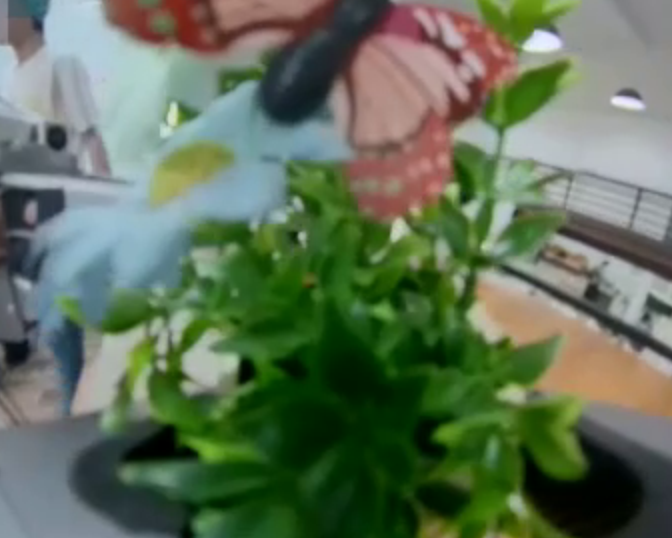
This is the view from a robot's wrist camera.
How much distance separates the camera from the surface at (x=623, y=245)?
48.5 centimeters
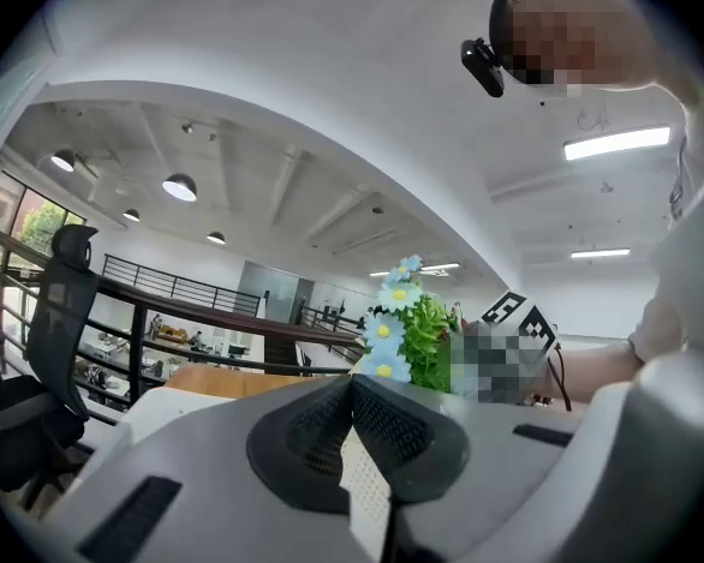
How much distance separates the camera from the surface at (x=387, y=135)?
122.1 centimeters
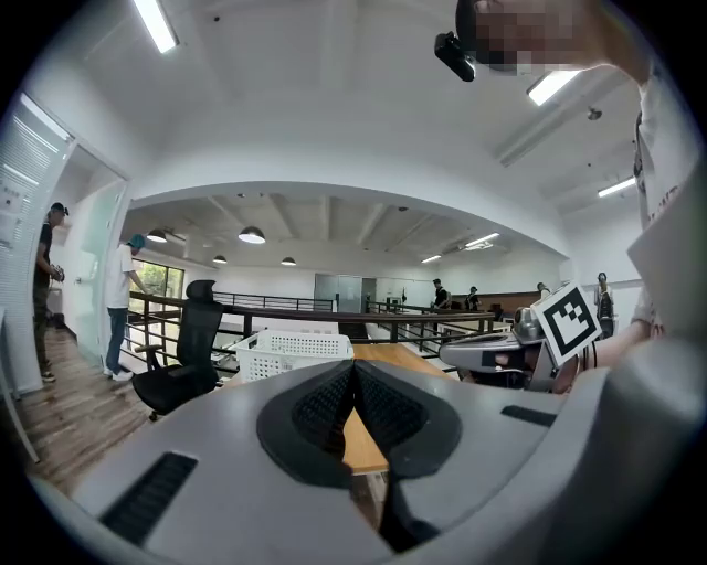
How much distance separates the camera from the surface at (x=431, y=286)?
662.1 centimeters
